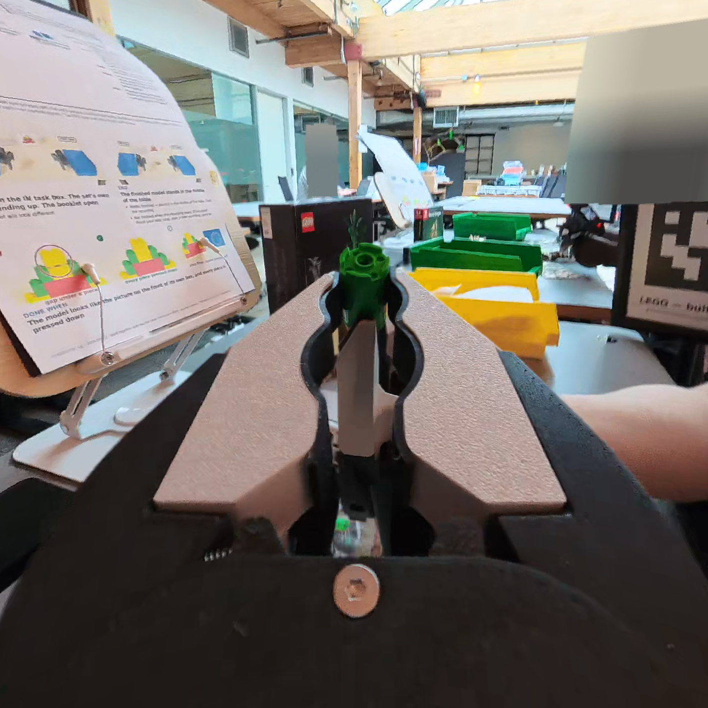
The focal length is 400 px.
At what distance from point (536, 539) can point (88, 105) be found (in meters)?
0.533

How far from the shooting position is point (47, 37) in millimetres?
385

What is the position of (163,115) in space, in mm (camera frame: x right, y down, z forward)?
(-234, -299, 477)

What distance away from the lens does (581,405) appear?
0.352m

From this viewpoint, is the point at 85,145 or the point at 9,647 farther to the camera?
the point at 85,145

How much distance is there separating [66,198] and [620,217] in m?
0.829

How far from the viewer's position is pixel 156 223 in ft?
1.479

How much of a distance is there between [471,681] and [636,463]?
35.8 cm

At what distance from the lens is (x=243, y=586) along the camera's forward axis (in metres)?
0.055

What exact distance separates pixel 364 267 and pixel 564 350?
68.8 cm

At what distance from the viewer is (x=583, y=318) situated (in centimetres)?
88.1

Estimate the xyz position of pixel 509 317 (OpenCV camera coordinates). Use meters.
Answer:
(0.257, -0.066, 0.644)

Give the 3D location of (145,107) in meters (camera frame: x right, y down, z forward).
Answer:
(-0.247, -0.298, 0.458)

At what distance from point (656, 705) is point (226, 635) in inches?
1.82

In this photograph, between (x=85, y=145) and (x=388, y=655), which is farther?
(x=85, y=145)

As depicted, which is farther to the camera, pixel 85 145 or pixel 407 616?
pixel 85 145

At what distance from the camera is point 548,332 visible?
641mm

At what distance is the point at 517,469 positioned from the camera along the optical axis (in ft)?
0.230

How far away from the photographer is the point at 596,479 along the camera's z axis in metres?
0.068

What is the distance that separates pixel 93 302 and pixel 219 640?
0.406m

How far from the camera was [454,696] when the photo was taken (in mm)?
46
